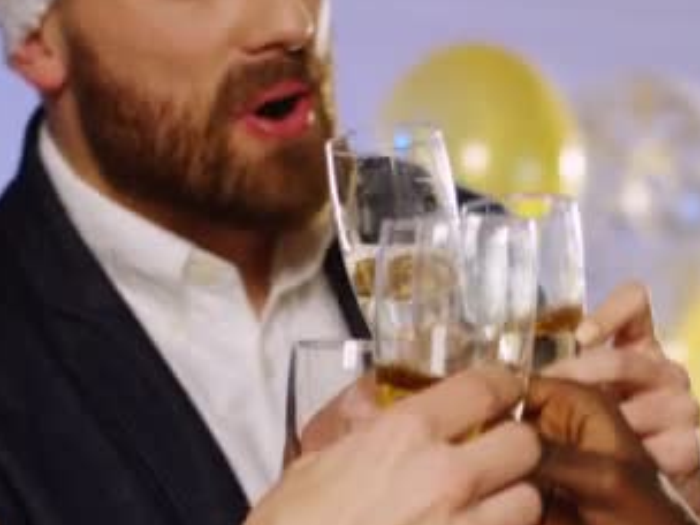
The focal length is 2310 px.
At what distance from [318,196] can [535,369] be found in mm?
516

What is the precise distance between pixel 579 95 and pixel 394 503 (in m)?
3.10

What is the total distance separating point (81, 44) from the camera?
2.37 metres

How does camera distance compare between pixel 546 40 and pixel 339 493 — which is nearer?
pixel 339 493

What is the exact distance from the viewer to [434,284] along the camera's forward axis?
4.84 feet

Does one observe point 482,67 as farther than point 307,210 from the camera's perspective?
Yes

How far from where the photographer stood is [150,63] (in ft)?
7.54

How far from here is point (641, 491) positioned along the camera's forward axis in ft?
4.93

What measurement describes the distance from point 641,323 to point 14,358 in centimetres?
58

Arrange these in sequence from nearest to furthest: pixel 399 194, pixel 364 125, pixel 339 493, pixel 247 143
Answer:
pixel 339 493 < pixel 399 194 < pixel 247 143 < pixel 364 125

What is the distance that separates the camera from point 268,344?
2.31 meters

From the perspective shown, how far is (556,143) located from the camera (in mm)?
3585

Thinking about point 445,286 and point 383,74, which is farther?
point 383,74

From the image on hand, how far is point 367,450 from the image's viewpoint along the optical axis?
1.46 meters

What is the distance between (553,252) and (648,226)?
255 cm

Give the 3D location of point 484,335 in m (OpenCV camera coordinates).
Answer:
(0.09, 0.05, 1.50)

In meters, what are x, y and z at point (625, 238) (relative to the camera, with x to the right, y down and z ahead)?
(0.52, -0.05, 4.35)

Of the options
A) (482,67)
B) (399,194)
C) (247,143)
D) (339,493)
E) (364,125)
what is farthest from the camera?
(364,125)

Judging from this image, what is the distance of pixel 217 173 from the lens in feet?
7.38

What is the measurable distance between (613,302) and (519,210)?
0.37ft

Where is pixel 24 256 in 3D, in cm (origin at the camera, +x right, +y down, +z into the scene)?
(-31, -1, 222)

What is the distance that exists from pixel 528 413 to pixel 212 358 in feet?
2.37

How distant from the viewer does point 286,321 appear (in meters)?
2.33
